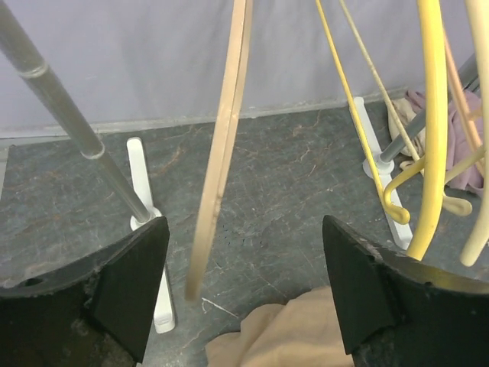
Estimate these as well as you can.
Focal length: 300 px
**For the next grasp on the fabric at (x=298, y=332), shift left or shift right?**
Right.

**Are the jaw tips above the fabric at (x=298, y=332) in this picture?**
Yes.

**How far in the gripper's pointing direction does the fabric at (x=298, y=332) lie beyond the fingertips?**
Approx. 0.7 centimeters.

